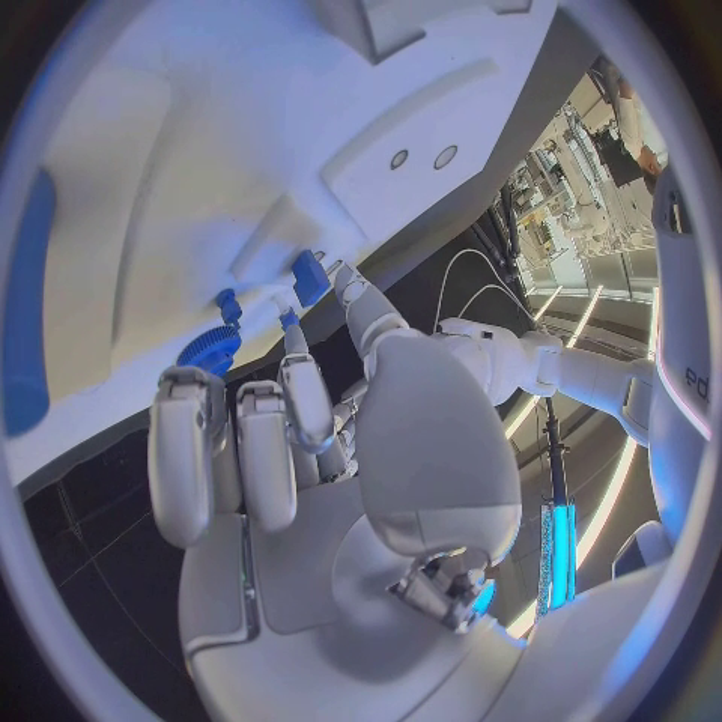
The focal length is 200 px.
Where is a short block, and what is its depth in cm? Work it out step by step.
Pixel: (309, 277)
Edge pixels: (298, 257), (320, 302)
Size in the image = √((320 - 298)² + (302 - 257)²) = 50 px
Actual size ≈ 3.1 cm
Distance from the camera = focal length · actual size / size in the image = 200 · 3.1 / 50 = 12.4 cm
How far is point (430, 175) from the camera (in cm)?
12.9
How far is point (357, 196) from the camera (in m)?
0.11
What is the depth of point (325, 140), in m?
0.07
